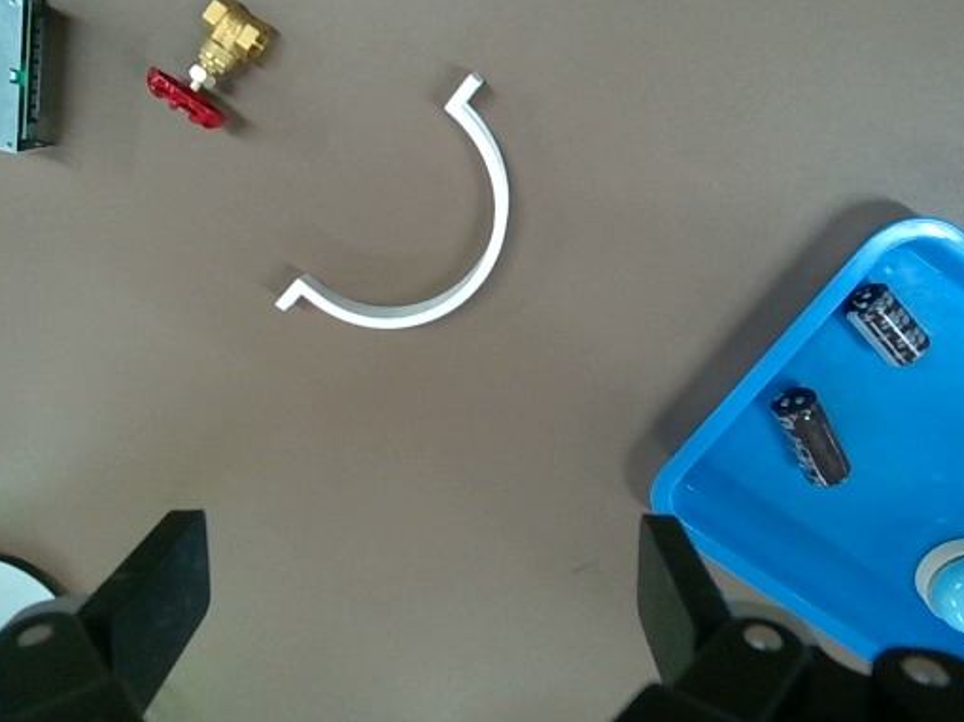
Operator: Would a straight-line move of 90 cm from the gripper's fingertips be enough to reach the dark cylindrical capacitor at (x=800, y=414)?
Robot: Yes.
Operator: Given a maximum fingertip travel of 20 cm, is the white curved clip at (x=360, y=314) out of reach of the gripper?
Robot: Yes.
